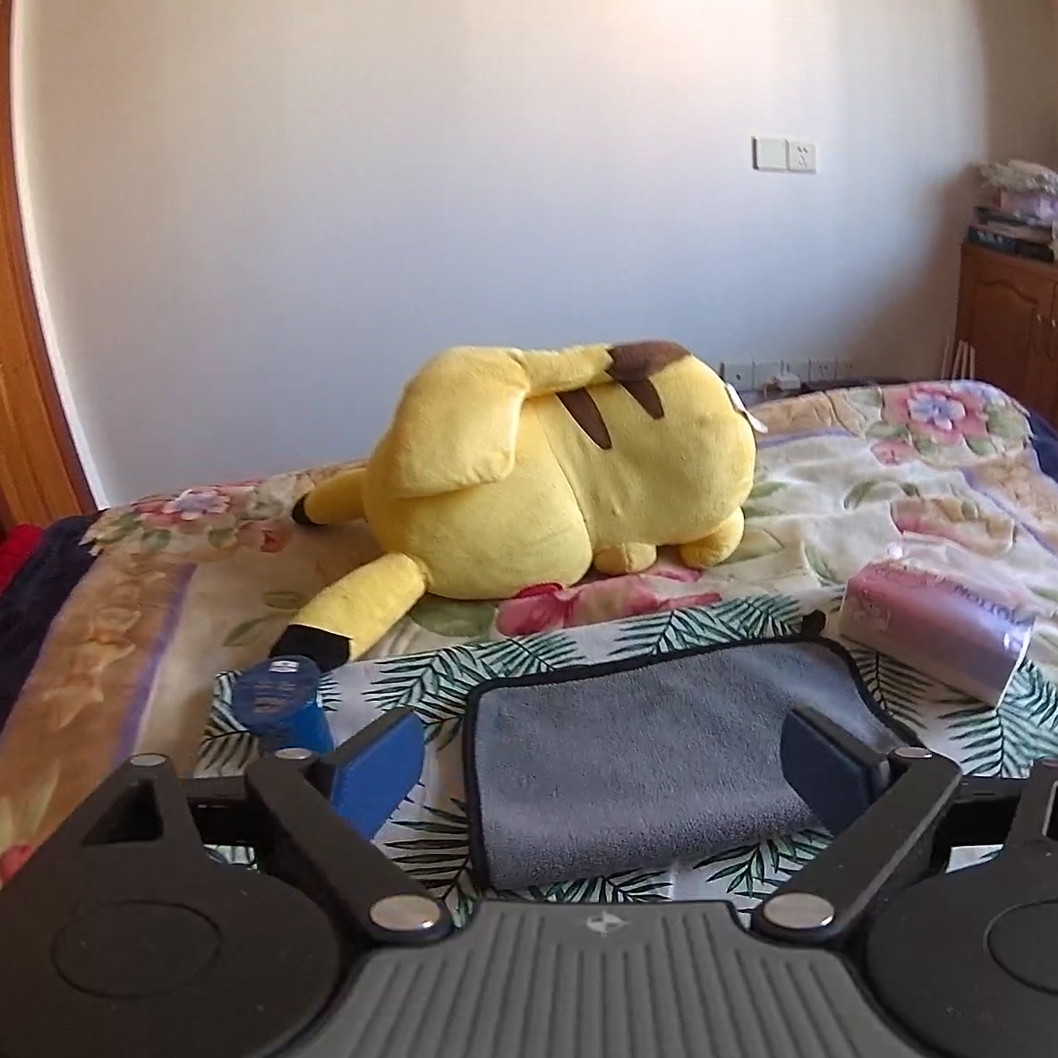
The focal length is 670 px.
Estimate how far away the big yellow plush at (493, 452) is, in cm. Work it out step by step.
Real size ≈ 22.6 cm
Opposite edges: (465, 346), (530, 588)
Size in the image = √((530 - 465)² + (588 - 346)²) = 251 px
Distance from the camera = focal length × real size / size in the image = 670 × 22.6 / 251 = 60.3 cm
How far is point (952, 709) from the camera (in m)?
0.44
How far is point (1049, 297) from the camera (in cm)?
125.0
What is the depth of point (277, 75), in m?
1.02
